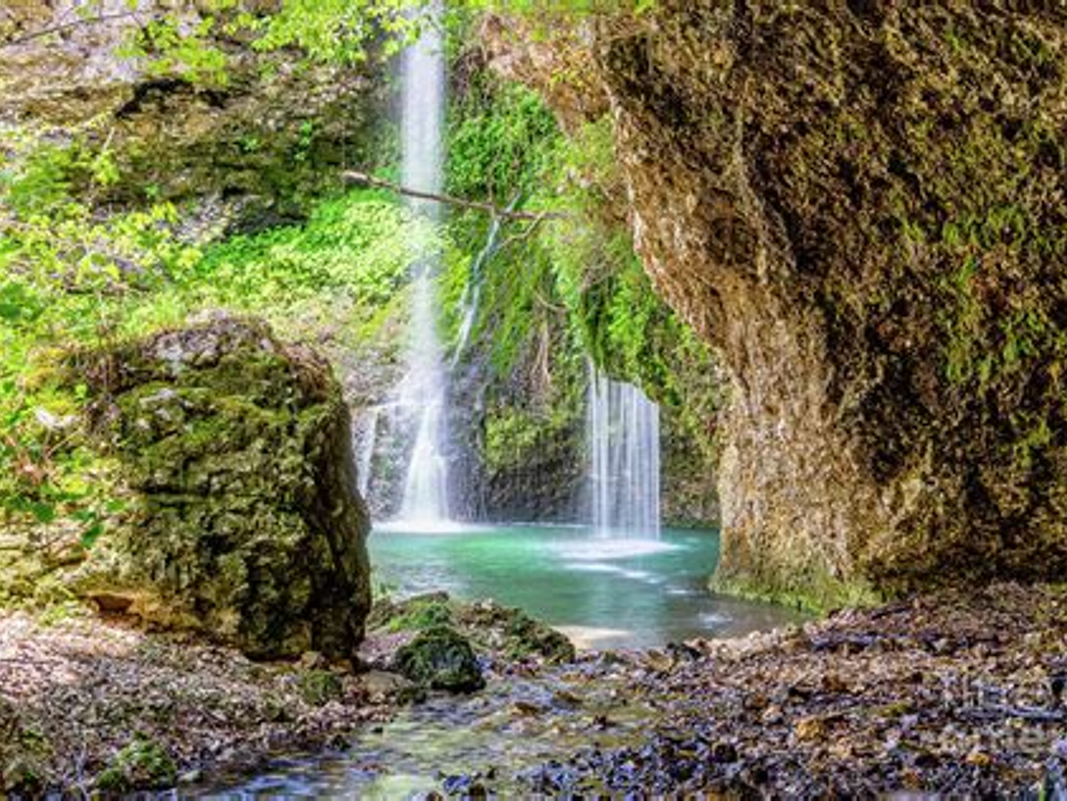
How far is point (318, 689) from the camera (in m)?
6.11
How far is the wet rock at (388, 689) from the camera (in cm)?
645.7
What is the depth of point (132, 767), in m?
4.60
